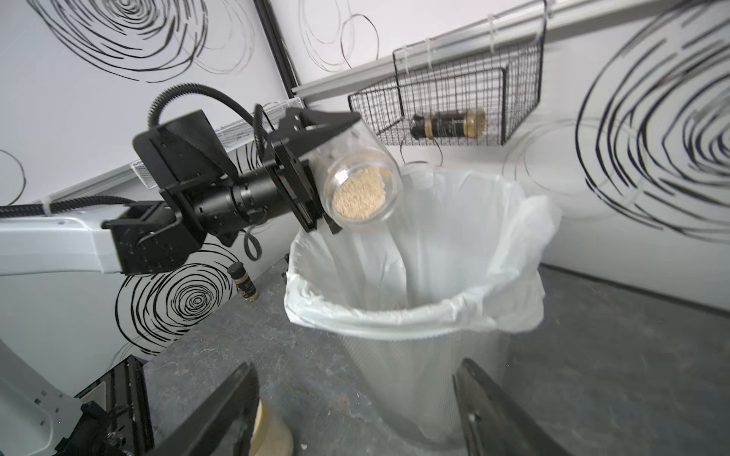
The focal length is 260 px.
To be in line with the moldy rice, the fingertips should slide 1 mm left.
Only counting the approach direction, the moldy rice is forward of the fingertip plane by 175 mm.
